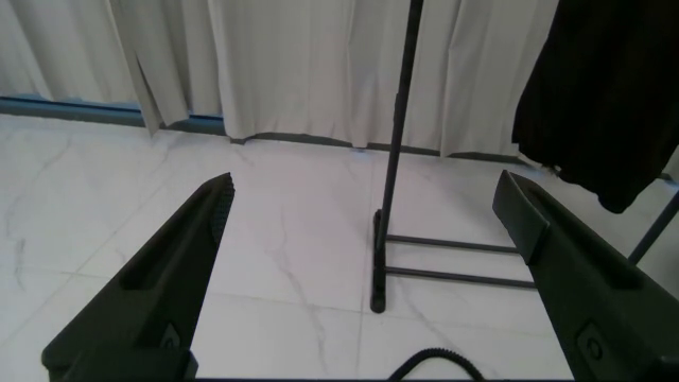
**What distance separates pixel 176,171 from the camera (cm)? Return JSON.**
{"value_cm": 139.9}

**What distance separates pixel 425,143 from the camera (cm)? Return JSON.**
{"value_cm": 162.5}

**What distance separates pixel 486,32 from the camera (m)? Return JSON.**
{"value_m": 1.374}

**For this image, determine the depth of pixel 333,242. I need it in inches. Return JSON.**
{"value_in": 44.2}

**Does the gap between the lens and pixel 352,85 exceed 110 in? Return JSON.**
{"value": false}

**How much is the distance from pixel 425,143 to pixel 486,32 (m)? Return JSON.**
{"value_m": 0.517}

